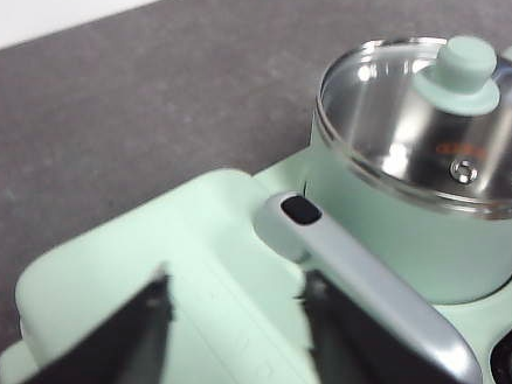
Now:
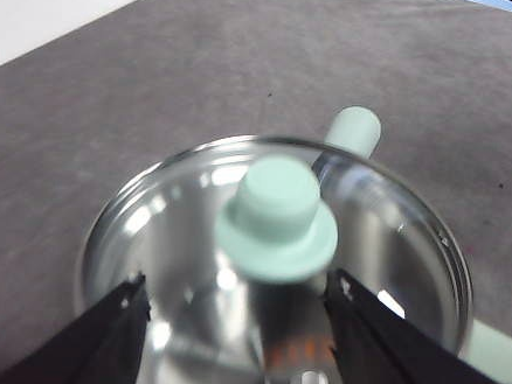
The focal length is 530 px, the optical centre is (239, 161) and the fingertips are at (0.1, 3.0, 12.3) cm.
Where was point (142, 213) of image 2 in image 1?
[362, 72]
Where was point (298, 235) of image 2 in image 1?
[473, 90]
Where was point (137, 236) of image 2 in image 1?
[356, 88]
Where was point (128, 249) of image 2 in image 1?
[348, 95]
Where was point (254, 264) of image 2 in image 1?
[440, 101]
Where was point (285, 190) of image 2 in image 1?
[475, 52]
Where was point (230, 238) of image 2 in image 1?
[425, 86]
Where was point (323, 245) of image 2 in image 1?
[488, 100]
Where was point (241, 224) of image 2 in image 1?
[434, 78]
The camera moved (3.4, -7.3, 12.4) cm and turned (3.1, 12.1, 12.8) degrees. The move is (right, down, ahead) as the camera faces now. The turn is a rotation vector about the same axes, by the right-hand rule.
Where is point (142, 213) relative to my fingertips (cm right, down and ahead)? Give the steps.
Same point in image 1: (362, 72)
Lens distortion: small
Without the rotation = (362, 72) rotated by (-3.1, -12.1, -12.8) degrees = (230, 91)
Disparity in y = 91 - 213 = -122 px
Pixels from centre = 91 - 161 = -70 px
Depth = (focal length * move down - pixels from centre * move ahead) / disparity = (530 * (-7.3) - (-70) * 12.4) / (-122) = (-3869 - (-868)) / (-122) = -3001 / (-122) = 24.6 cm
Right of the camera = (x - centre x) * depth / focal length = (142 - 239) * 24.6 / 530 = -4.5 cm
Down from the camera = (y - centre y) * depth / focal length = (213 - 161) * 24.6 / 530 = 2.4 cm
From the fingertips = (right, down, depth) - fingertips = (-4.5, 2.4, 24.6) - (0.1, 3.0, 12.3) = (-4.6, -0.6, 12.3) cm
Between the fingers? no
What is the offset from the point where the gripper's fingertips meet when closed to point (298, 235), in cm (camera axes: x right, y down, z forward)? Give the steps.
Same point in image 1: (473, 90)
Lens distortion: small
Without the rotation = (473, 90) rotated by (-3.1, -12.1, -12.8) degrees = (332, 88)
Disparity in y = 88 - 235 = -147 px
Pixels from centre = 88 - 161 = -73 px
Depth = (focal length * move down - pixels from centre * move ahead) / disparity = (530 * (-7.3) - (-73) * 12.4) / (-147) = (-3869 - (-905.2)) / (-147) = -2963.8 / (-147) = 20.2 cm
Right of the camera = (x - centre x) * depth / focal length = (298 - 239) * 20.2 / 530 = 2.2 cm
Down from the camera = (y - centre y) * depth / focal length = (235 - 161) * 20.2 / 530 = 2.8 cm
From the fingertips = (right, down, depth) - fingertips = (2.2, 2.8, 20.2) - (0.1, 3.0, 12.3) = (2.1, -0.2, 7.9) cm
Between the fingers? no
